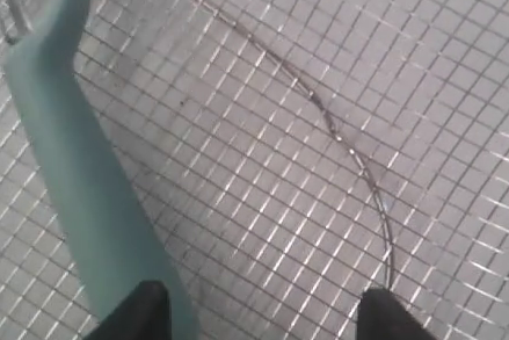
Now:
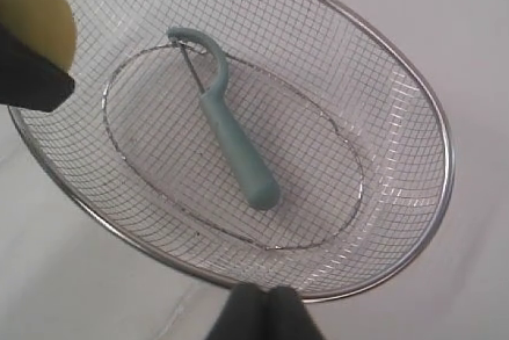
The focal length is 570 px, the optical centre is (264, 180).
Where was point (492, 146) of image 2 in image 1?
out of view
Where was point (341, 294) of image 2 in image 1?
out of view
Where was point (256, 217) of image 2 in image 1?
out of view
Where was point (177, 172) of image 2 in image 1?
out of view
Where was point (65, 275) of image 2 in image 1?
out of view
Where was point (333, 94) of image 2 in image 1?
[330, 39]
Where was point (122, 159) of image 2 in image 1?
out of view
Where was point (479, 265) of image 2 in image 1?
out of view
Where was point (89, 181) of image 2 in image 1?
out of view
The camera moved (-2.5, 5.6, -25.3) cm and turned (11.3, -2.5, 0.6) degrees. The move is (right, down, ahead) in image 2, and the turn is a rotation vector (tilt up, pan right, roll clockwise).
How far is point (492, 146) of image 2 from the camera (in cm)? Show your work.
Same point in image 1: out of view, so can't triangulate
Depth by eye ≈ 42.4 cm
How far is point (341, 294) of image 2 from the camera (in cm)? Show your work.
Same point in image 1: out of view, so can't triangulate
Depth by eye ≈ 32.4 cm
